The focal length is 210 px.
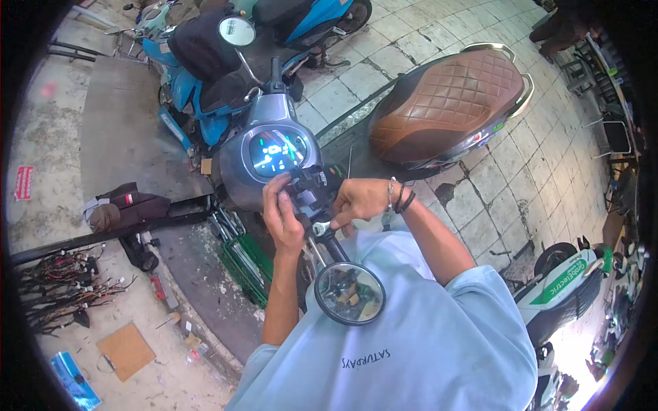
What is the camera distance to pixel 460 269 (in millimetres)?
328

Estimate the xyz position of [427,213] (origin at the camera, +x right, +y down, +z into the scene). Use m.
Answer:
(0.171, 0.018, 0.346)

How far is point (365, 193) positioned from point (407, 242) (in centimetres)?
27.3

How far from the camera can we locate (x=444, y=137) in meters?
0.914

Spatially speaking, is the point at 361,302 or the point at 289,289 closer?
the point at 361,302

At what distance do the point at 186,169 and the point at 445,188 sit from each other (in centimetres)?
221.2

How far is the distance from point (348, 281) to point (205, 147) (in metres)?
2.010

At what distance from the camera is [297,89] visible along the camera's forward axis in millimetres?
1367

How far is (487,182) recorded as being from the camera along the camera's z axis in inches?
49.80

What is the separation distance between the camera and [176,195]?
4.603ft

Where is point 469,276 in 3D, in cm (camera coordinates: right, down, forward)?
(25.6, 13.5, 31.1)

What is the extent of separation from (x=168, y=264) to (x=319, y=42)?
6.021 feet

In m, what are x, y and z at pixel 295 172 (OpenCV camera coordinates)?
(-0.062, -0.053, 0.364)

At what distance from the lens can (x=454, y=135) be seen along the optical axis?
35.29 inches

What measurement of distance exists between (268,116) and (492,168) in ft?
5.214

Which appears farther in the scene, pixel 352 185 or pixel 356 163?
pixel 356 163

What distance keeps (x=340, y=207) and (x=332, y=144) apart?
2.683 ft

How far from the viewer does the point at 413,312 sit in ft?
0.861

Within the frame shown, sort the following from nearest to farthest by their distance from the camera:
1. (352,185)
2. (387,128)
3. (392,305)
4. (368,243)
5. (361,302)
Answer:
(361,302) → (392,305) → (352,185) → (368,243) → (387,128)

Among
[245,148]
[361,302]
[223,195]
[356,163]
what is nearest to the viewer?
[361,302]

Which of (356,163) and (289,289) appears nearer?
(289,289)

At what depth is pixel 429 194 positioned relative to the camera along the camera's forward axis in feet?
4.532

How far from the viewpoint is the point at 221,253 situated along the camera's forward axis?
157.3cm
